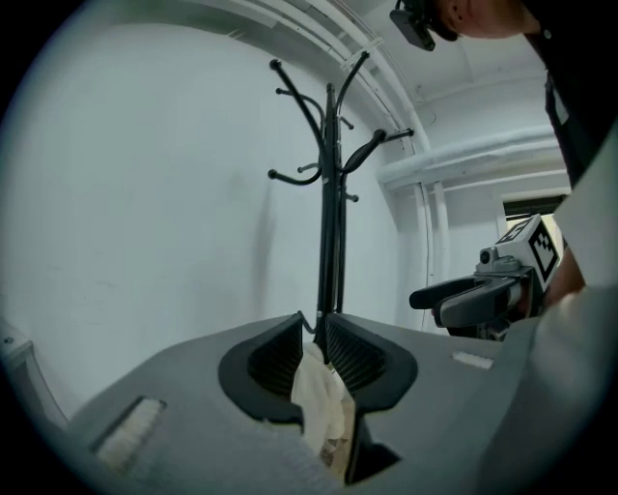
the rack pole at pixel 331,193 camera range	10.5 inches
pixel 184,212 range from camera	16.0 inches
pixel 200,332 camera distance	15.8 inches
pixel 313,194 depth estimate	30.6 inches
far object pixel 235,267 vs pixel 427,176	Pixel 427,176
